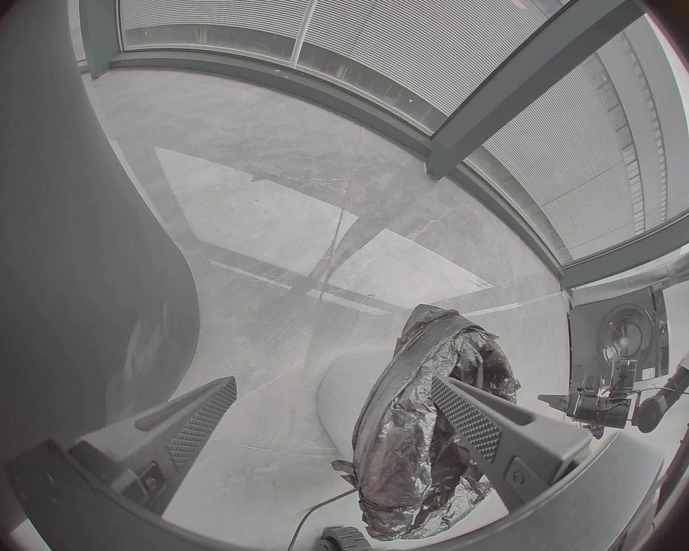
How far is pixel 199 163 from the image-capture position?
361 mm

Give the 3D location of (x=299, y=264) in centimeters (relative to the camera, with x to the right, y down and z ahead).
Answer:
(-8.8, -2.1, 39.5)

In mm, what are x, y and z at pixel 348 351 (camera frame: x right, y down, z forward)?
(9, 146, 386)

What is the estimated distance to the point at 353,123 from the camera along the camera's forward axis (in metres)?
0.608

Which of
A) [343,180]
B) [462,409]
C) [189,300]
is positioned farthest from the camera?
[343,180]

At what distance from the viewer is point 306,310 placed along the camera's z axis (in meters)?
0.376

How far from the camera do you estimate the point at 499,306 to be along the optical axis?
25.31 inches

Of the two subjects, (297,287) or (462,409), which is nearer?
(462,409)

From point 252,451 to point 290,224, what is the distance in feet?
1.417

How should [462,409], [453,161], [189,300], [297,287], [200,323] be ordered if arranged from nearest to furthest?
[462,409], [189,300], [200,323], [297,287], [453,161]

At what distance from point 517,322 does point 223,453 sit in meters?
1.008

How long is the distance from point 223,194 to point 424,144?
2.292 feet

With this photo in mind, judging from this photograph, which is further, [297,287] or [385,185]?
[385,185]

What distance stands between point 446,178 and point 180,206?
0.871 meters

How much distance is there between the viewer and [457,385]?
0.077 metres

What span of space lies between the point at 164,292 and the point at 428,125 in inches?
35.99

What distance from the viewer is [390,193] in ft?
1.846

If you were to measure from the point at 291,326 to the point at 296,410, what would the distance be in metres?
0.151

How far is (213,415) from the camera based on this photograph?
6.4 centimetres

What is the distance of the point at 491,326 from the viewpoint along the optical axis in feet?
1.956

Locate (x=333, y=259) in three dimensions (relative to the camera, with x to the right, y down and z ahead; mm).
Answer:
(-23, -32, 427)

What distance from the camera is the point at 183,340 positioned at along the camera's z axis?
191 millimetres

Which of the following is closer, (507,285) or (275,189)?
(275,189)
